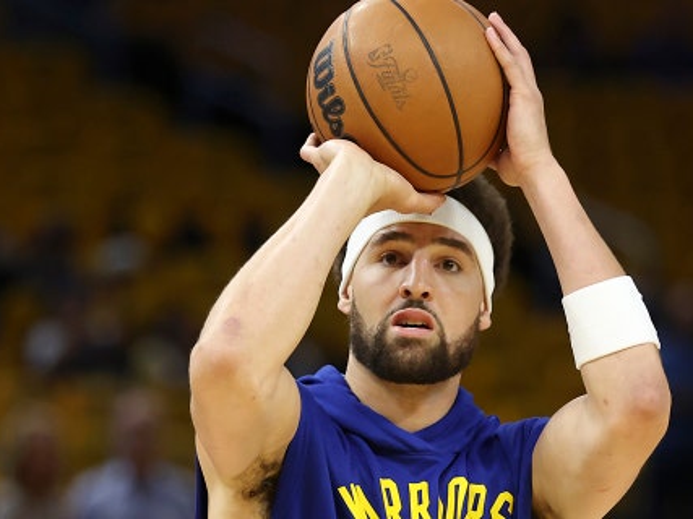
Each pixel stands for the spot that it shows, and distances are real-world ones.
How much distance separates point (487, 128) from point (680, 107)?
72.5ft

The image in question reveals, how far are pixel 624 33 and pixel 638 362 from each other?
2476 centimetres

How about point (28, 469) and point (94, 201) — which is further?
point (94, 201)

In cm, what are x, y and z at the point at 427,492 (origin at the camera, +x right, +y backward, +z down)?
(18, -727, 52)

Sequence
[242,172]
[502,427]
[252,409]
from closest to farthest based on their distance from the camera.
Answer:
[252,409] < [502,427] < [242,172]

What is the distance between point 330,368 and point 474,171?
711 millimetres

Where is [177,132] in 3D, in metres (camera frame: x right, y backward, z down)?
(-1.39, -26.73, -1.05)

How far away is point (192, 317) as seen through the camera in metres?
20.4

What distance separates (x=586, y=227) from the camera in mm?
7520

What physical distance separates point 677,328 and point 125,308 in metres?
3.45

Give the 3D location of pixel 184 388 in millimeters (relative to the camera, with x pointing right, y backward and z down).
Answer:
(-957, -19195, 761)

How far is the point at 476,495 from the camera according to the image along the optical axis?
291 inches

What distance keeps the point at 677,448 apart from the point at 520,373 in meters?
4.10

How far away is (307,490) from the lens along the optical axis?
7110 mm

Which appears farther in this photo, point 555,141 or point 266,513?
point 555,141

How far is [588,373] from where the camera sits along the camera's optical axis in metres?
7.36

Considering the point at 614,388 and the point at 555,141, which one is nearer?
the point at 614,388

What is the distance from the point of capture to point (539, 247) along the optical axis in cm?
2501

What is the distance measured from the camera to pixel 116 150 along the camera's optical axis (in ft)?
82.1

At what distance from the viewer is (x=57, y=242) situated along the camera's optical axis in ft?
65.3

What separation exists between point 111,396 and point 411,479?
10924 mm

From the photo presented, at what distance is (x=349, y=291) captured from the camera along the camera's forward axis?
25.5 feet

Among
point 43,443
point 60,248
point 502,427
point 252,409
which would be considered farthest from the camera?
point 60,248
